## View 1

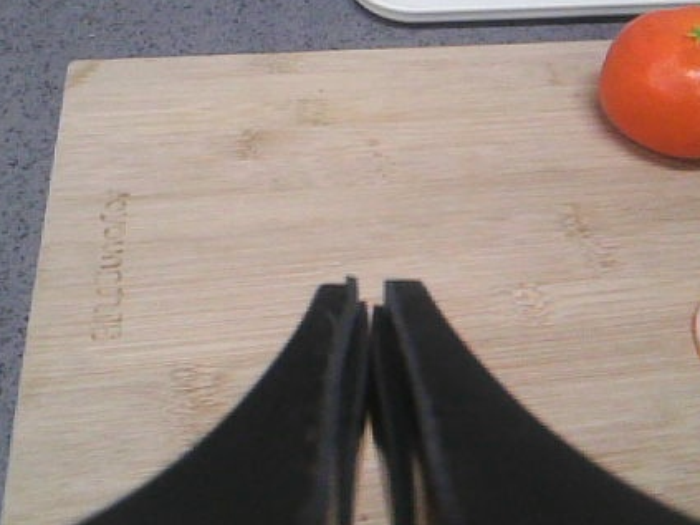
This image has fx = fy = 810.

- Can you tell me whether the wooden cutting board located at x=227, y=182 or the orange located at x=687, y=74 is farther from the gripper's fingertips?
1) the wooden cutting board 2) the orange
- 2)
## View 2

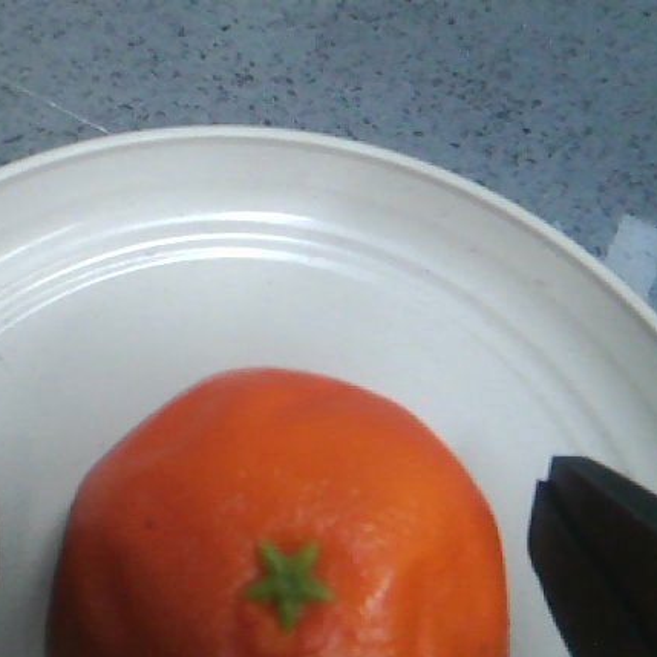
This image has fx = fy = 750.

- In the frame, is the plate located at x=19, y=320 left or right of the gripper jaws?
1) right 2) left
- 2)
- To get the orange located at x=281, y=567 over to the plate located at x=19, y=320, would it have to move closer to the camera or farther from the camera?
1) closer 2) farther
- 2)
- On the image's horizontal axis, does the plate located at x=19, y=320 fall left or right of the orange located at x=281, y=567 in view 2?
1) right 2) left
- 2)
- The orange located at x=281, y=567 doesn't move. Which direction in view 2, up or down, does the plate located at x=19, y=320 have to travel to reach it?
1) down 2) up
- 1)
